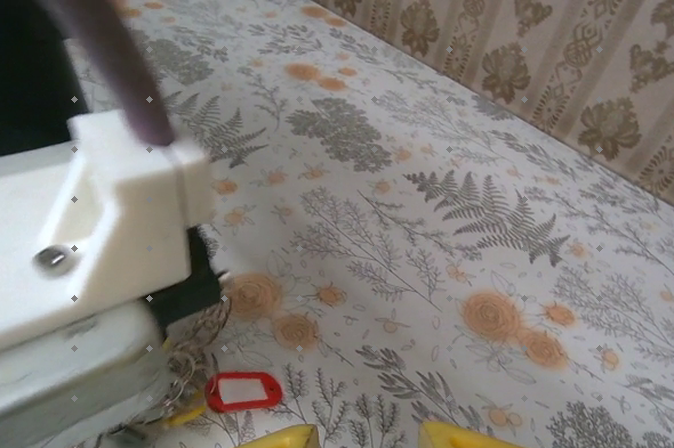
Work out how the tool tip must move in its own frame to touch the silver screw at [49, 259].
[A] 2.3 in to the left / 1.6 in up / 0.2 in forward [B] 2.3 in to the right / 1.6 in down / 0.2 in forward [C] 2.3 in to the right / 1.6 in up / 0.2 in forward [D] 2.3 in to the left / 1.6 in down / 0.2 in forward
[A] 2.3 in to the left / 1.6 in up / 0.2 in forward
